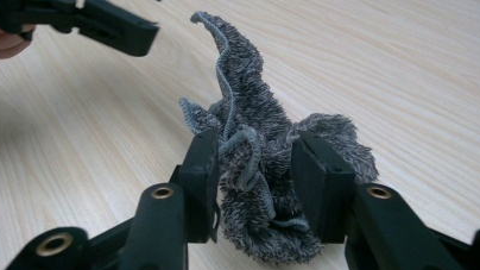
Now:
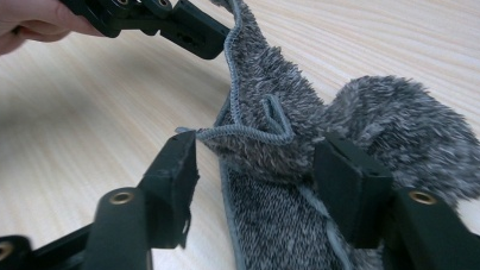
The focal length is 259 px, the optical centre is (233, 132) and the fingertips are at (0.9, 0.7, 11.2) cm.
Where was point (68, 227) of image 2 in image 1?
[31, 229]
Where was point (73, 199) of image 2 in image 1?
[40, 202]
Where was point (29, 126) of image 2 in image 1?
[10, 130]
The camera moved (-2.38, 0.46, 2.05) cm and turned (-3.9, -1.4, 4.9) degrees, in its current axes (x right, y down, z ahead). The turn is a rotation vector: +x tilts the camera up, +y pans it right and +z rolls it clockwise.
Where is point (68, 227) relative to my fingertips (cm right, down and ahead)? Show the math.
In image 1: (31, 229)
Lens distortion: small
Without the rotation = (31, 229) rotated by (3.9, 1.4, -4.9) degrees = (54, 224)
Disparity in x = 54 - 68 = -14 px
Pixels from centre = 54 - 233 = -179 px
Depth = (focal length * move right - pixels from centre * move ahead) / disparity = (259 * (-2.38) - (-179) * 2.05) / (-14) = (-616.42 - (-366.95)) / (-14) = -249.47 / (-14) = 17.8 cm
Right of the camera: about -11.5 cm
Down from the camera: about 6.6 cm
From the fingertips = (right, down, depth) - fingertips = (-11.5, 6.6, 17.8) - (0.9, 0.7, 11.2) = (-12.4, 5.9, 6.6) cm
If I closed now, would that point be between the fingertips? no
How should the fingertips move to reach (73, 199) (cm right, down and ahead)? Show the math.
In image 1: (40, 202)
Lens distortion: small, but there's too little parallax to triangulate reliably
Depth: about 18.4 cm
Right of the camera = (x - centre x) * depth / focal length = (73 - 233) * 18.4 / 259 = -11.4 cm
Down from the camera = (y - centre y) * depth / focal length = (199 - 132) * 18.4 / 259 = 4.8 cm
From the fingertips = (right, down, depth) - fingertips = (-11.4, 4.8, 18.4) - (0.9, 0.7, 11.2) = (-12.3, 4.1, 7.2) cm
If I closed now, would that point be between the fingertips? no
